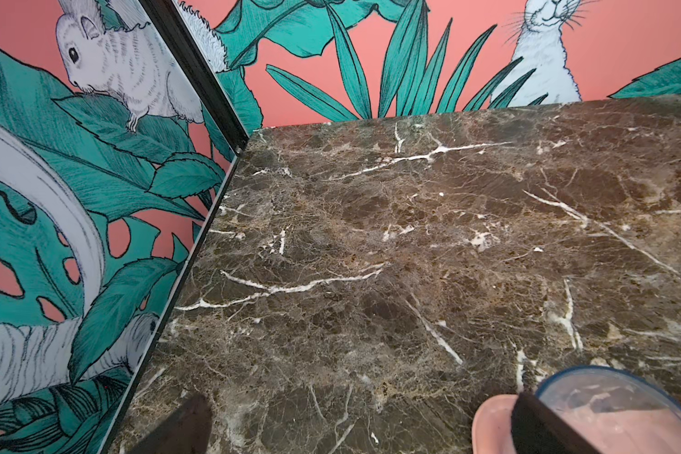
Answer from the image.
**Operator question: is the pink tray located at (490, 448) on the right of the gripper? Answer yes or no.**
Yes

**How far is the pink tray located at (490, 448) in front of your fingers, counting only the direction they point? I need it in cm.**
The pink tray located at (490, 448) is 10 centimetres ahead.

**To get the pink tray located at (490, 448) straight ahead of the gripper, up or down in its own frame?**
In gripper coordinates, pointing straight at the pink tray located at (490, 448) requires the gripper to move down.

